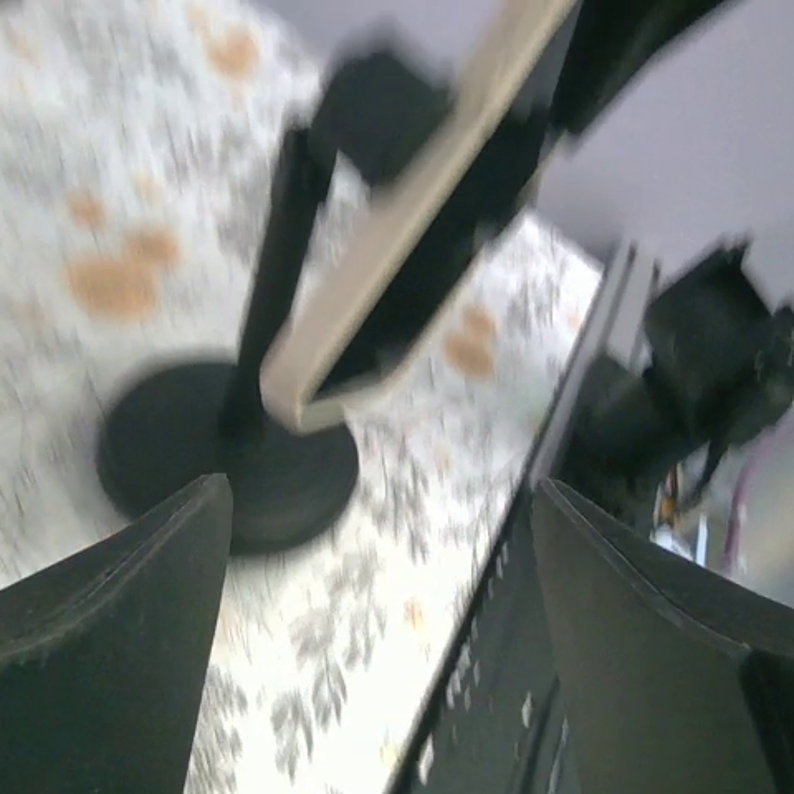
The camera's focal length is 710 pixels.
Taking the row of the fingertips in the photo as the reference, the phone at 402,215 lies above it.
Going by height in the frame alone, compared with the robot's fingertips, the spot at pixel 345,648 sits lower.
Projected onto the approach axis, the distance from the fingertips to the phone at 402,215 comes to 4.2 cm.
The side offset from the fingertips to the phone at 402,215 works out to 0.4 cm right.
